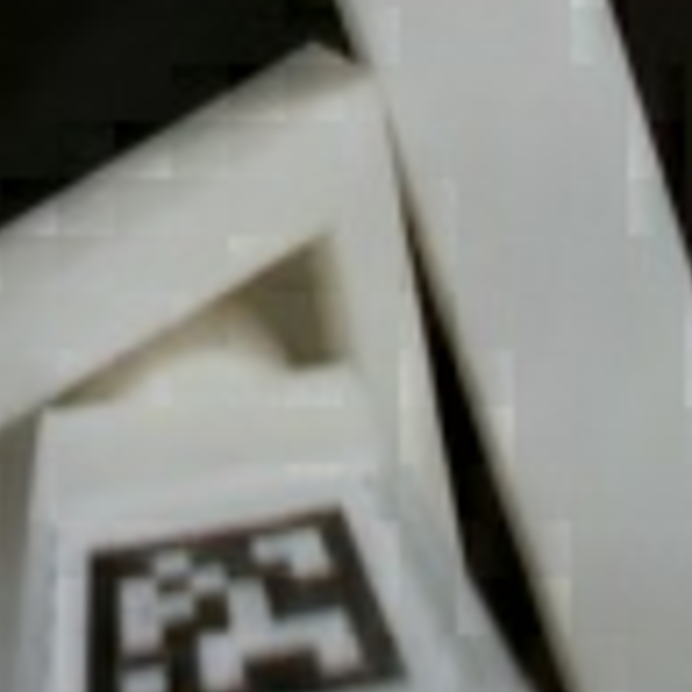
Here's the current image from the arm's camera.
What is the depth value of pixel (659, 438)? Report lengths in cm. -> 11.8 centimetres, roughly.
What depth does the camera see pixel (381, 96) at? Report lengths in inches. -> About 4.3 inches.
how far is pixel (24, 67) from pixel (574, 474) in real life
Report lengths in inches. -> I'd say 2.7 inches.
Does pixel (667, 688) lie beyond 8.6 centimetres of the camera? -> Yes
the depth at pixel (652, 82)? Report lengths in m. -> 0.141 metres, roughly.
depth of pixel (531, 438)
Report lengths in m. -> It's about 0.116 metres away.
